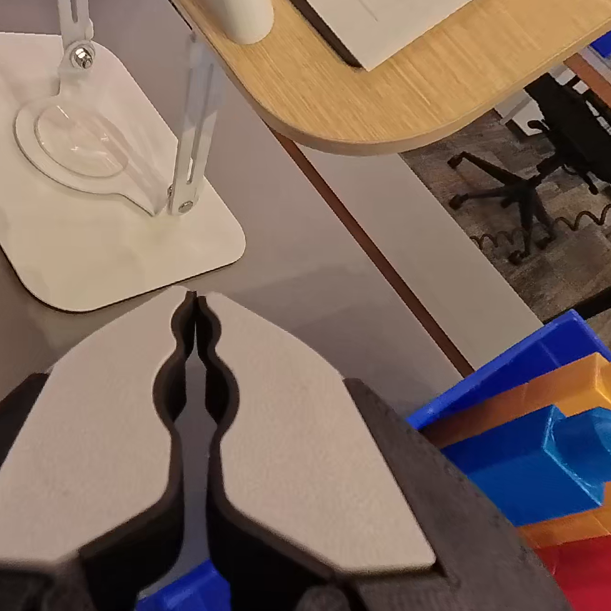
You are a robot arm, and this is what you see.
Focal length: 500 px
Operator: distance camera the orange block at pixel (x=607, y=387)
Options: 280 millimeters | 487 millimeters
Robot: 280 millimeters
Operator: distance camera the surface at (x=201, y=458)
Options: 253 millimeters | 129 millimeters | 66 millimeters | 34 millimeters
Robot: 253 millimeters
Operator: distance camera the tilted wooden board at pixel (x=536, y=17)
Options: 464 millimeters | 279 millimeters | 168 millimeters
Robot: 168 millimeters
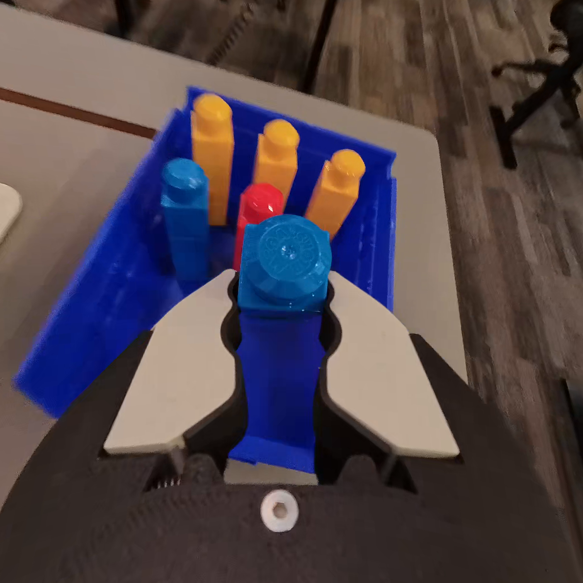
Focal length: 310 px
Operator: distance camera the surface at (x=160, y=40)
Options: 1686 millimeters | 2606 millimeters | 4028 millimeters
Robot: 1686 millimeters
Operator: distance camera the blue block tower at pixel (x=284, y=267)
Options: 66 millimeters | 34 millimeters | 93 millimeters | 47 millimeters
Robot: 93 millimeters
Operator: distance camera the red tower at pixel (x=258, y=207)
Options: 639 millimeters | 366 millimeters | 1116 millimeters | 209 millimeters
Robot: 209 millimeters
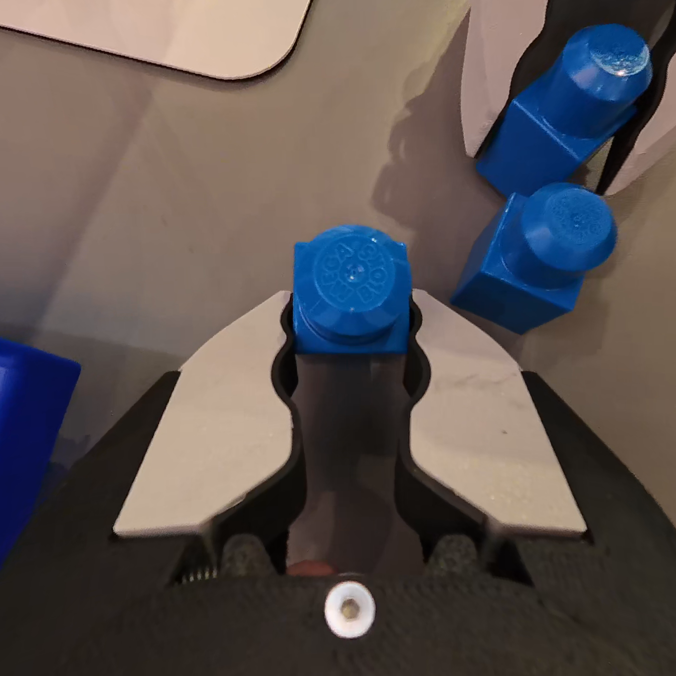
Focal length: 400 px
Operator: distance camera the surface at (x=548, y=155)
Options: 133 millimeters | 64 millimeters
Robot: 133 millimeters
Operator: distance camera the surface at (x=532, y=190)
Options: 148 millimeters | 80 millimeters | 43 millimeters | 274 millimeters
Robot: 148 millimeters
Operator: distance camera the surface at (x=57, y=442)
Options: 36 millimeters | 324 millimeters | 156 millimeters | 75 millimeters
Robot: 156 millimeters
